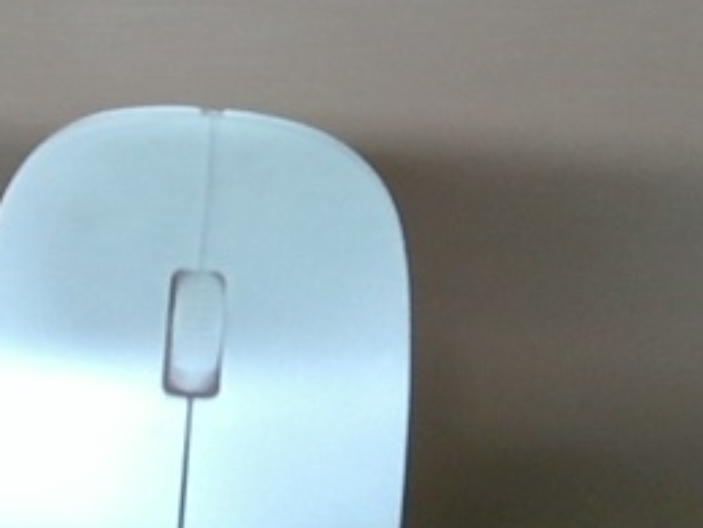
Between pixel (647, 461) and pixel (552, 31), what's the distance (cm)?
8.6 centimeters
Give me the depth of pixel (6, 523). Answer in cm.
13.1 centimeters
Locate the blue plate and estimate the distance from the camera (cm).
I'd need a view that shows the blue plate, and this one doesn't.
Do you see a single mouse anywhere? True or false?
True
